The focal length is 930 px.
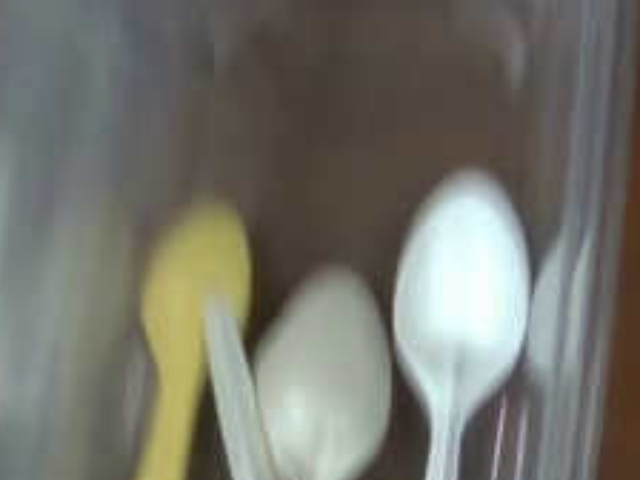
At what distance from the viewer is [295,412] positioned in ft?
0.924

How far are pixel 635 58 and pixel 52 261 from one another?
196 mm

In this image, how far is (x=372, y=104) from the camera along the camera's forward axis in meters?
0.303

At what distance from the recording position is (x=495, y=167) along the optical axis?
0.295 metres

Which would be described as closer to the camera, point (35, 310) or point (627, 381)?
point (627, 381)

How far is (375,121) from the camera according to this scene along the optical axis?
0.302m

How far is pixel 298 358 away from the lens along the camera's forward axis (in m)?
0.285

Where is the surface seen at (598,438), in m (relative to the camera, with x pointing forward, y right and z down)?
(0.276, 0.078, 0.057)

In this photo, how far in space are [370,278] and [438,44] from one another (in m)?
0.079

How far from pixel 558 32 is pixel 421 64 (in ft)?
0.141

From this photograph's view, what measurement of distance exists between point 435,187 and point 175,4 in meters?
0.107

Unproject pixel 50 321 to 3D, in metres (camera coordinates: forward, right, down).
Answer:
(0.301, -0.090, 0.027)

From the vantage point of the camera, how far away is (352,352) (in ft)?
0.929

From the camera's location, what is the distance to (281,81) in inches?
12.14

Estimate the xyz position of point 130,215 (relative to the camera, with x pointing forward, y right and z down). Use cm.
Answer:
(30.5, -6.4, -0.8)

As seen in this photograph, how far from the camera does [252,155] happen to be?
305mm

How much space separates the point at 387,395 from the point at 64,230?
0.394ft

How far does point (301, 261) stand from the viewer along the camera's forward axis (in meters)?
0.296

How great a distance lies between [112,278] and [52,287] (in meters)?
0.021
